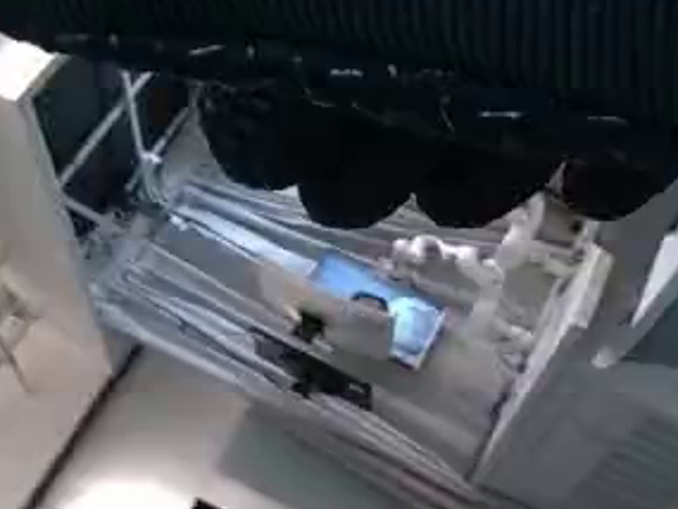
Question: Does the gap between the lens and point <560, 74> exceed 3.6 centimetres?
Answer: Yes

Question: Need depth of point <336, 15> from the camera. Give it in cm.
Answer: 7.6

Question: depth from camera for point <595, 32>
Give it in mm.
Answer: 68

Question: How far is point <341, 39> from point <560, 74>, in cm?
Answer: 1.8

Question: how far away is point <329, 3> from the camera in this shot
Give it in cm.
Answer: 7.6

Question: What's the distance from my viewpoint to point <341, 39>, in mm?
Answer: 77

